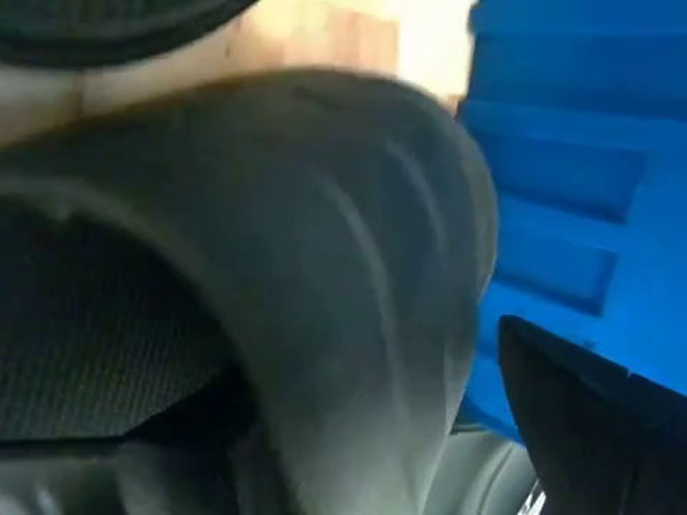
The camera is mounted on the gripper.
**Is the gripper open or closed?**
It's hard to tell from this blurry close-up whether the gripper is open or closed.

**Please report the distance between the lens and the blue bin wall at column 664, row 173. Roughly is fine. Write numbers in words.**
One hundred twenty-six millimetres.

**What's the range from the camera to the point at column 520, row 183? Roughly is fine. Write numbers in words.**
One hundred sixty-one millimetres.

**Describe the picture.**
A blurry close-up shows a large, dark grey curved object beside a bright blue plastic panel with recessed rectangles, with a pale tan surface behind.

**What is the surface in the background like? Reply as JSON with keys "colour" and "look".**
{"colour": "pale tan", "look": "blurry, wood-like"}

